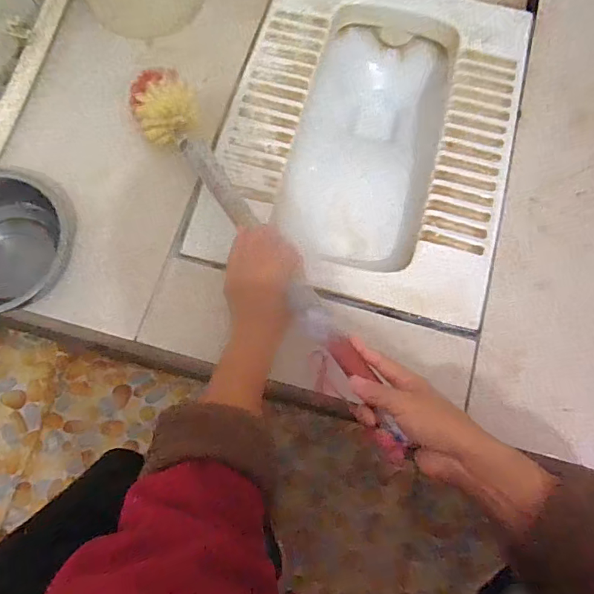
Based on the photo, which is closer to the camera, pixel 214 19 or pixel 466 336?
pixel 466 336

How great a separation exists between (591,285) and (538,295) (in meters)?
0.071

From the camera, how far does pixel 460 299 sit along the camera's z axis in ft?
1.956

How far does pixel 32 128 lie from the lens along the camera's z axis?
0.660 metres

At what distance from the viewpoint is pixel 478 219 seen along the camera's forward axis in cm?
63.0

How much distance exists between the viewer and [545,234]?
62.5cm

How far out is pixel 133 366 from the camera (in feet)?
2.533

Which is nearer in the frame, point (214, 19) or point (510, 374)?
point (510, 374)

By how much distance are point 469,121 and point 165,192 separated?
456 millimetres

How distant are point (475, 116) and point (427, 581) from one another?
0.704m

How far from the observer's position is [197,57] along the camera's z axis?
723mm

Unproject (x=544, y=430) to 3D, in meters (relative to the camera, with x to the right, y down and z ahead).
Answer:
(0.300, 0.162, 0.543)

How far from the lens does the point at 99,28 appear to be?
0.714 meters

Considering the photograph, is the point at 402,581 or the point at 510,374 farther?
the point at 402,581

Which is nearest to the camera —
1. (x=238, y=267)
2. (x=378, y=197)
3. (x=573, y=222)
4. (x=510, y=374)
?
(x=238, y=267)

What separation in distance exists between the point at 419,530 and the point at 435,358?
1.040 ft

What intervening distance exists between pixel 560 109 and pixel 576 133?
48 millimetres

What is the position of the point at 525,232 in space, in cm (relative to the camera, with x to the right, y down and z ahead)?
(31.0, -8.6, 62.1)

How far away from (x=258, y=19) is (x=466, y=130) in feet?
1.206

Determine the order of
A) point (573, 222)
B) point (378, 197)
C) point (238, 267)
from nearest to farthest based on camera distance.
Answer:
point (238, 267)
point (573, 222)
point (378, 197)

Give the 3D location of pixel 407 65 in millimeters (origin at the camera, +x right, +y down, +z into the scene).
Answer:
(196, -408, 827)

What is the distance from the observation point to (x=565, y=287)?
1.956 feet

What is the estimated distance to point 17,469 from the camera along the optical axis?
72.2 centimetres
